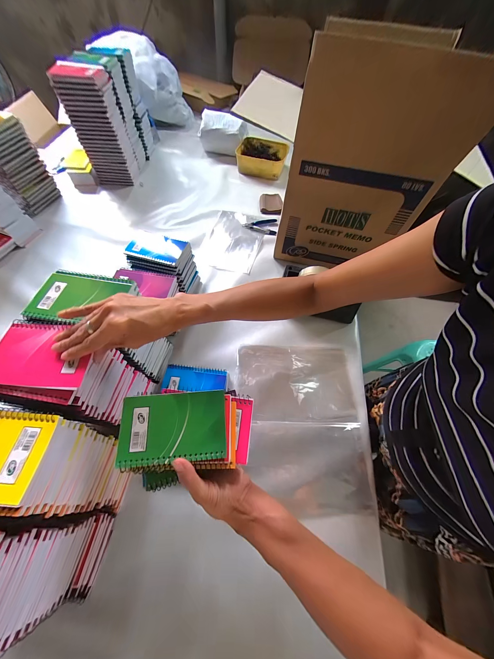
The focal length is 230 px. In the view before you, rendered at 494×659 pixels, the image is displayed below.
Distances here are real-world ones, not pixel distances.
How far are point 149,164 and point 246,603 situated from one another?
134.9 centimetres

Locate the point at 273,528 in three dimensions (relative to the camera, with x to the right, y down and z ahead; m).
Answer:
(0.031, 0.236, 0.269)

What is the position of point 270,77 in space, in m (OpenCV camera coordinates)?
(0.056, -0.600, 0.542)

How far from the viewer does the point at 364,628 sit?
224 millimetres

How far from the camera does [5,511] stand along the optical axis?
0.694 feet

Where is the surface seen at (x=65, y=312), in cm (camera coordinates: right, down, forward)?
(-22.5, -2.1, 28.2)

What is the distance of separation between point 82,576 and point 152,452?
10.24 inches

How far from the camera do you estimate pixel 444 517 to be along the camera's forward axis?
319 millimetres

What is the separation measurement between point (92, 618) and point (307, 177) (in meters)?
0.848

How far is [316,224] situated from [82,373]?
0.579 meters

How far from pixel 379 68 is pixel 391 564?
169.1 cm

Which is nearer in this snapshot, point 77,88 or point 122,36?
point 77,88

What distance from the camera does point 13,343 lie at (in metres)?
0.294

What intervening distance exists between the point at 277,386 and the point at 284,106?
2.417ft

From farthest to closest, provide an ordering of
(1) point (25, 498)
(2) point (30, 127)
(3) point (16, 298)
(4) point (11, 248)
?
(2) point (30, 127) > (4) point (11, 248) > (3) point (16, 298) > (1) point (25, 498)

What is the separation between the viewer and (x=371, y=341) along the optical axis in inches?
63.30

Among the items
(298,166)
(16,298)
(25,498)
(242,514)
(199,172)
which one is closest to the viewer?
(25,498)

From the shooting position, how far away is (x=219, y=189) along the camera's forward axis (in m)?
0.932

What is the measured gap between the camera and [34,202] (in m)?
0.765

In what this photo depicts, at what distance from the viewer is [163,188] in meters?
0.876

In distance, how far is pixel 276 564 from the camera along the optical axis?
0.258m

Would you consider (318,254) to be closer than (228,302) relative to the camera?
No

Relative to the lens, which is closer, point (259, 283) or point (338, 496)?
point (259, 283)
